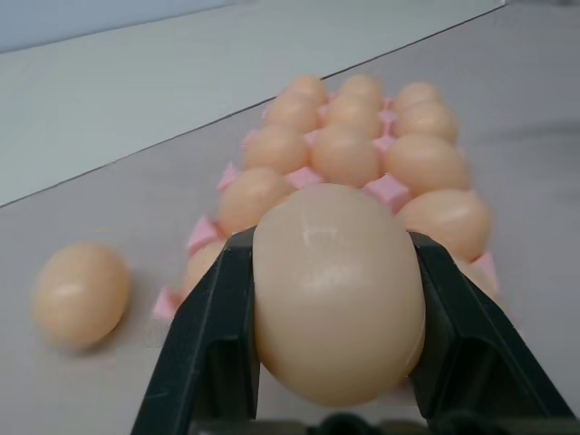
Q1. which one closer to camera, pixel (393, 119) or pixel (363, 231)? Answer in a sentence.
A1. Comparing how far pixel (393, 119) and pixel (363, 231) are from the camera, the nearer is pixel (363, 231).

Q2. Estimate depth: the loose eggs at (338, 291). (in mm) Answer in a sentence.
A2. The distance from the camera to the loose eggs at (338, 291) comes out to 65 mm.

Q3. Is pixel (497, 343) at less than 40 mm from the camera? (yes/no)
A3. no

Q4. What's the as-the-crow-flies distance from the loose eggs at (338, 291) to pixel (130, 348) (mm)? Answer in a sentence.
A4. Pixel (130, 348) lies at a distance from the loose eggs at (338, 291) of about 120 mm.

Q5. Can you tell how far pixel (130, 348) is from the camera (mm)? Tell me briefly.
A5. Measured from the camera, pixel (130, 348) is 149 mm away.

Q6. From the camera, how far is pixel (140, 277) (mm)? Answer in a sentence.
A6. From the look of it, pixel (140, 277) is 173 mm from the camera.

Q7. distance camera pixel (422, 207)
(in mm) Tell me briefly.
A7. Looking through the camera, pixel (422, 207) is about 156 mm away.

